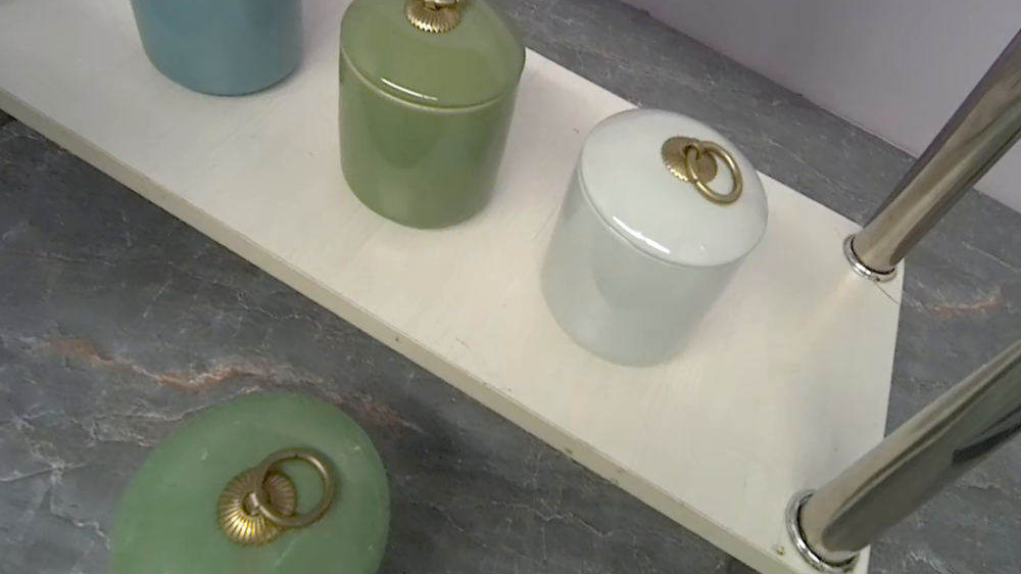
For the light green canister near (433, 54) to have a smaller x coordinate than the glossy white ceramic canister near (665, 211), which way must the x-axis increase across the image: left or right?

right

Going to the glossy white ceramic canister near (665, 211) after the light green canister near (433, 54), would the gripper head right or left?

right

